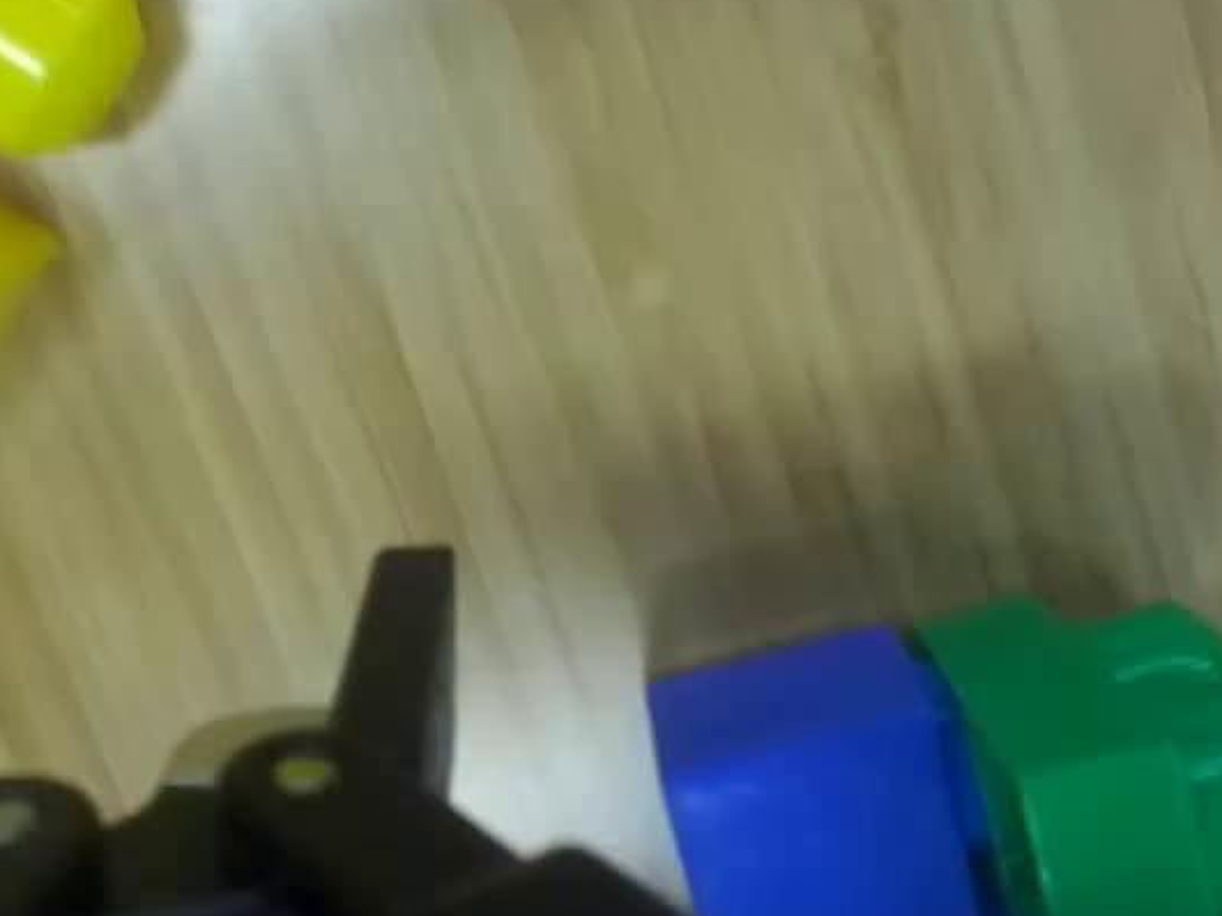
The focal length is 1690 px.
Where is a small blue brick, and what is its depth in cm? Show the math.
Pixel: (808, 733)
Edge pixels: (679, 843), (967, 795)
Span in pixels = sqrt((967 - 679)**2 + (843 - 795)**2) = 292 px
True span ~ 3.4 cm
Depth = focal length * true span / span in pixels = 1690 * 3.4 / 292 = 19.7 cm
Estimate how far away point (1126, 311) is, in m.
0.235
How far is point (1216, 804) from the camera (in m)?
0.186
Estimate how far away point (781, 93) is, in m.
0.226
